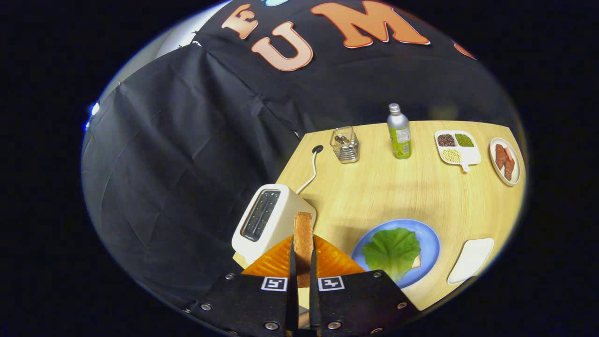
[request] Please determine whether the spot at pixel [398, 109] is closer to the camera than the spot at pixel [281, 144]. (Y/N)
[reply] Y
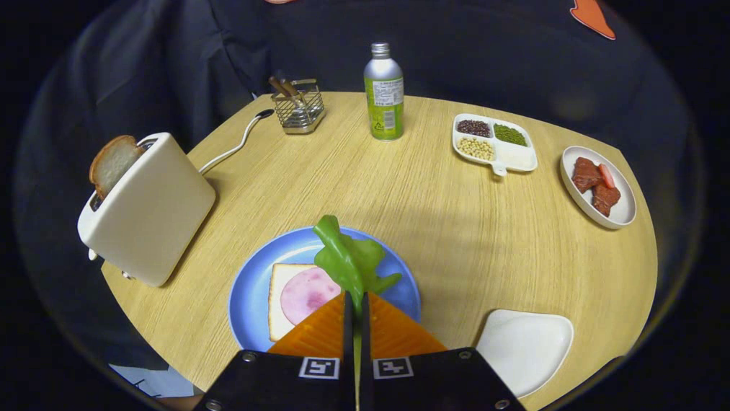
[request] Please determine whether the blue plate at [251, 291] is closer to the camera than the spot at pixel [328, 40]. (Y/N)
[reply] Y
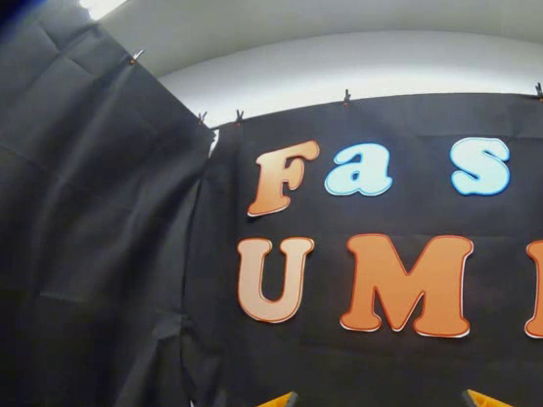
[request] Please determine whether the spot at pixel [444, 127] is closer to the camera than the spot at pixel [520, 381]. (Y/N)
[reply] N
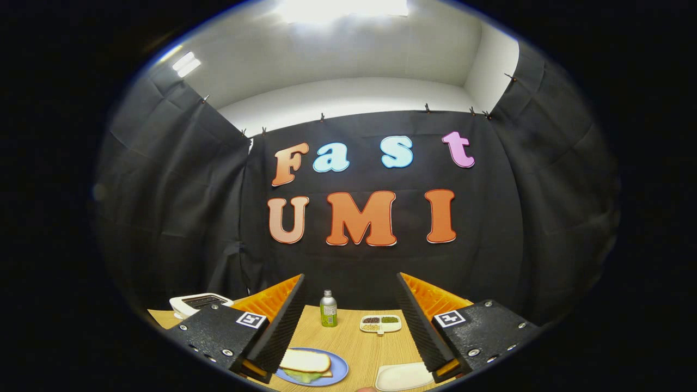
[request] Please determine whether the spot at pixel [438, 92] is closer to the camera than the small green-labelled metal bottle at [328, 308]. (Y/N)
[reply] N
